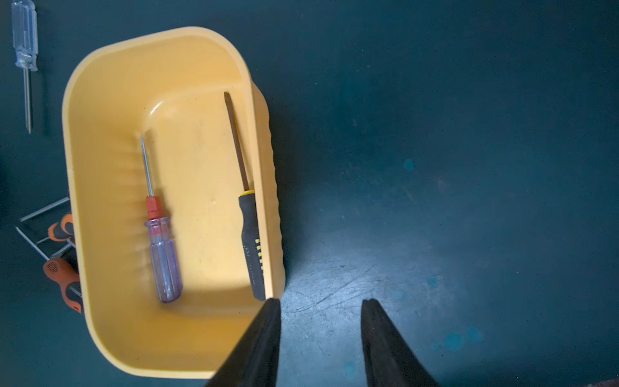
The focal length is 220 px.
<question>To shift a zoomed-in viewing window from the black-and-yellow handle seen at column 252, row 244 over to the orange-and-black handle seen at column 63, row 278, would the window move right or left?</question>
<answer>left</answer>
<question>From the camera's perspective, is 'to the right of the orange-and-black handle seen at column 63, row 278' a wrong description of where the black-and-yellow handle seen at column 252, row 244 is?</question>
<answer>no</answer>
